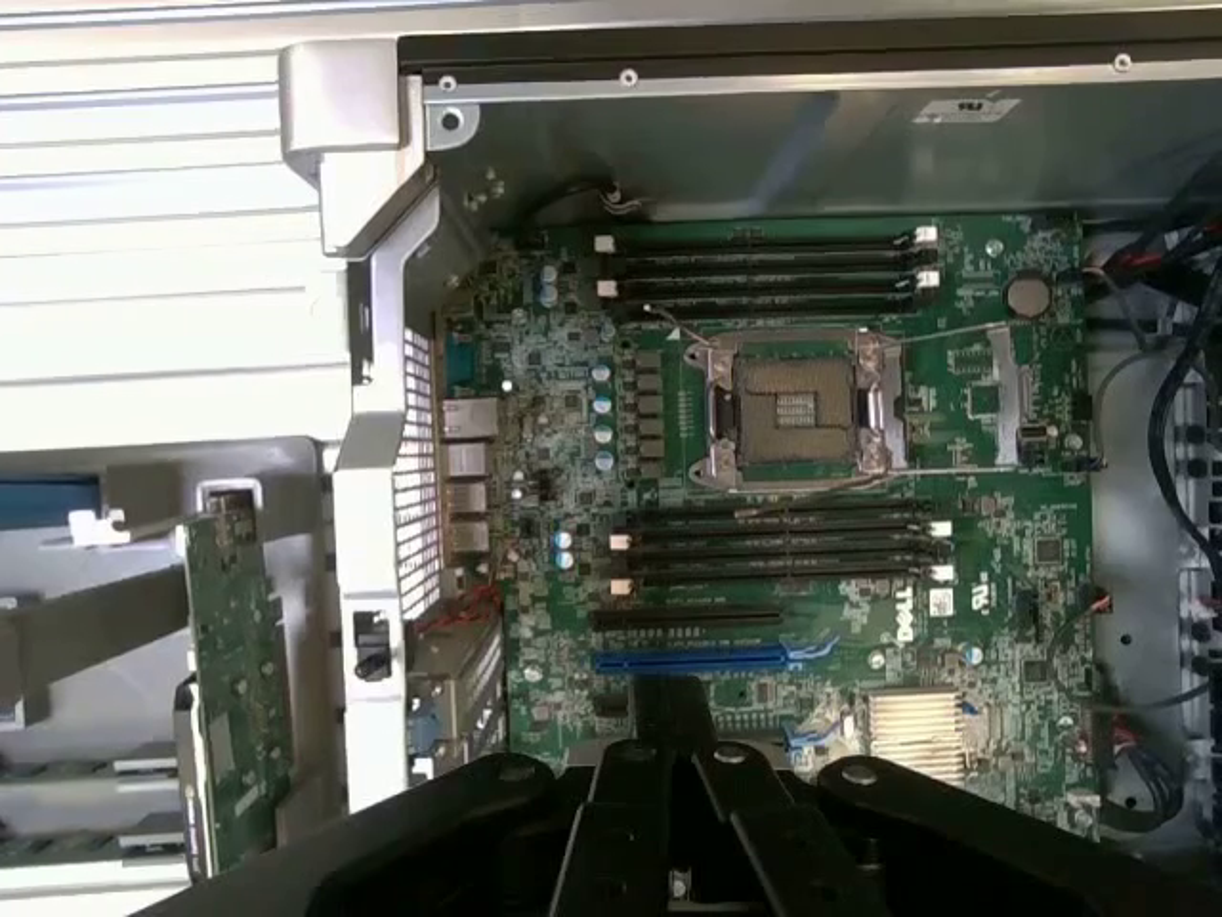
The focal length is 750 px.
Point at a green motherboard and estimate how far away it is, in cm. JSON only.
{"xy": [791, 444], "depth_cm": 35.4}
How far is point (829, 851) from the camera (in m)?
0.080
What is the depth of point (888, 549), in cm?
35.4
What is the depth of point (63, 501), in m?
0.315
